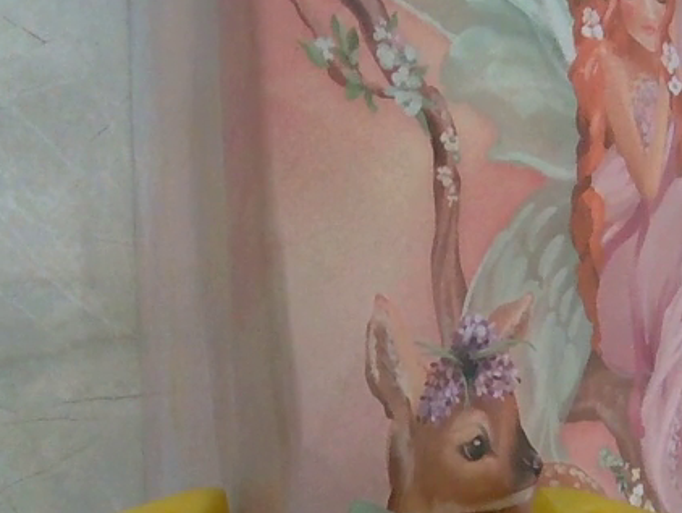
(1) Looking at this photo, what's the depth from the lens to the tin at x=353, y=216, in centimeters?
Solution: Around 8.6 centimeters.
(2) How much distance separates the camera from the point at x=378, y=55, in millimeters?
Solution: Depth: 92 millimeters.
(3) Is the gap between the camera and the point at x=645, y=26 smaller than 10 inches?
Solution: yes
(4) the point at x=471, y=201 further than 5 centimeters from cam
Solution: yes
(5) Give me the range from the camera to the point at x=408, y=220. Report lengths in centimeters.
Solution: About 9.0 centimeters.
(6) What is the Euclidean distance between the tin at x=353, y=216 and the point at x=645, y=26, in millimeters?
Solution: I'd say 77 millimeters.
